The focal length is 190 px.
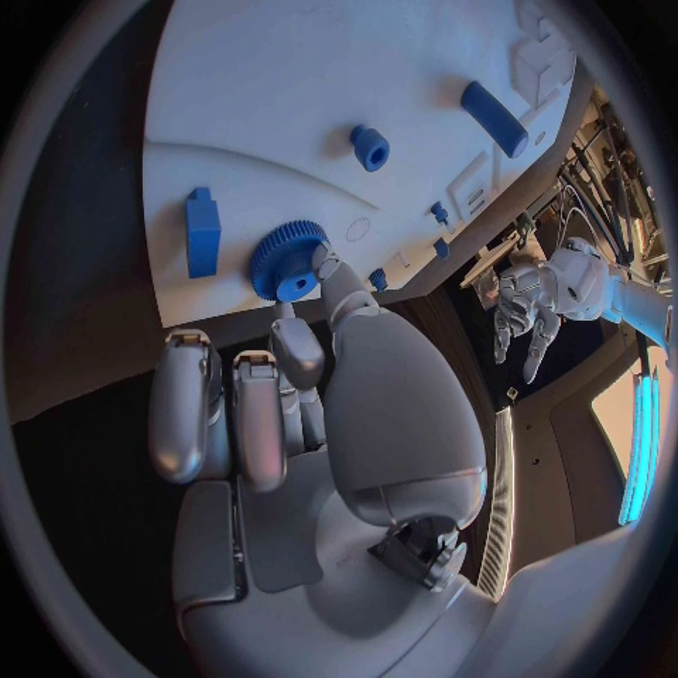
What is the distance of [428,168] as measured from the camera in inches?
4.18

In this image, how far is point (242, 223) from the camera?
8.7 cm

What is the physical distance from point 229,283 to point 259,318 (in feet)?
0.25

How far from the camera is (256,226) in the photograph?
94 millimetres

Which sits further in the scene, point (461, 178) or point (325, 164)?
point (461, 178)

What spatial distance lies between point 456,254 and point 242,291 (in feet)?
1.59

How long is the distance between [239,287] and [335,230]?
78 mm

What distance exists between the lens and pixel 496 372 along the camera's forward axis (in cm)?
212.6

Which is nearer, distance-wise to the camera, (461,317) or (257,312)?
(257,312)

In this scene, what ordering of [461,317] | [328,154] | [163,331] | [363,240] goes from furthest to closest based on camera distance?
[461,317], [363,240], [163,331], [328,154]

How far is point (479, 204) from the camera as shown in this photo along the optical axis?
186mm

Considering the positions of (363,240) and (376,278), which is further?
(376,278)

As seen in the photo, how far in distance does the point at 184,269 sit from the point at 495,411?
3.21 m

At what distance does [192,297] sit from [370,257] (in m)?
0.17

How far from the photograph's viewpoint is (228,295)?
0.13m

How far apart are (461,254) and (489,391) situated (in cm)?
269.5

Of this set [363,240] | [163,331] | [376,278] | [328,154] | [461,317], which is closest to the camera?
[328,154]

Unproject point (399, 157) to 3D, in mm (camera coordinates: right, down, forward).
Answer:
(38, -83, 87)

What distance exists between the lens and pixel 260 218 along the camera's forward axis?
3.58 inches

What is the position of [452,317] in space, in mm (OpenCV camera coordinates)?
(1456, -213, 2062)

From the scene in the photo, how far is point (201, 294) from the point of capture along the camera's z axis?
10.9 cm

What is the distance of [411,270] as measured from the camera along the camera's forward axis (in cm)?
31.2

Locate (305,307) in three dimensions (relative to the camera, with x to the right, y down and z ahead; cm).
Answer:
(-3.4, -3.1, 23.3)
